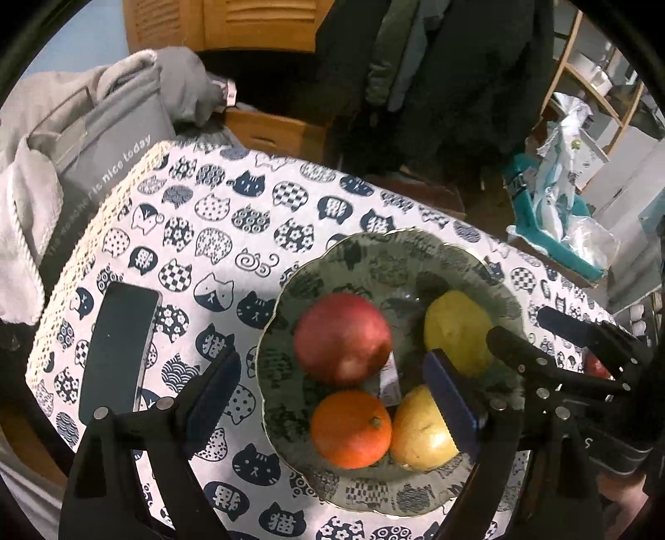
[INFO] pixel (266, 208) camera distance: 26.8 centimetres
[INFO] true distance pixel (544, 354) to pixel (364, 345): 11.5 centimetres
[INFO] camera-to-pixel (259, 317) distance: 23.0 centimetres
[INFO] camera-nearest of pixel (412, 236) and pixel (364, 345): Pixel (364, 345)
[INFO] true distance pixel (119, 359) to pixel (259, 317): 15.3 centimetres
